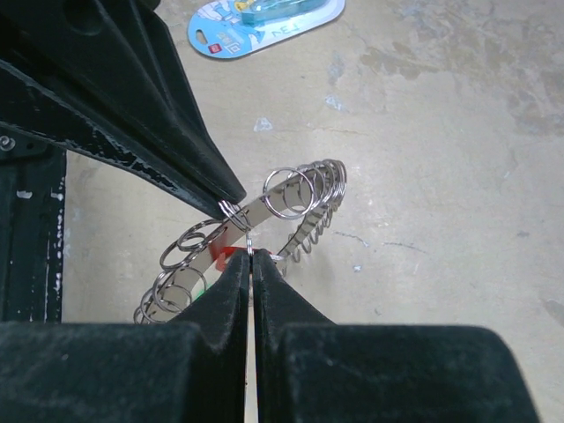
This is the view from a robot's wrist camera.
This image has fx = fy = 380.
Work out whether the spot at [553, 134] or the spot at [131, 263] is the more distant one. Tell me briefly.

The spot at [553, 134] is deeper.

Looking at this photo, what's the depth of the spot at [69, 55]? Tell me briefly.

The camera is 92 mm from the spot at [69, 55].

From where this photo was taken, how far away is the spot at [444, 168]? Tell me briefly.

Roughly 336 mm from the viewpoint.

